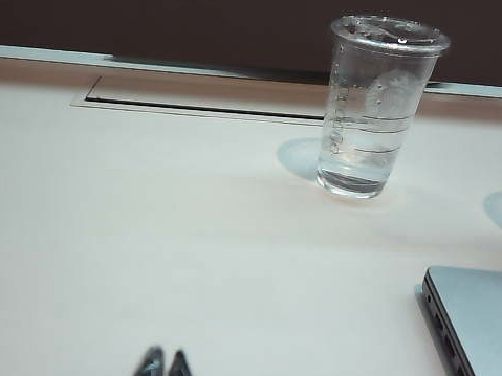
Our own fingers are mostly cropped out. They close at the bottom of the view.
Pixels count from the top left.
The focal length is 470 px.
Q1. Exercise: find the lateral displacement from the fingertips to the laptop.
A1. Right 179 mm

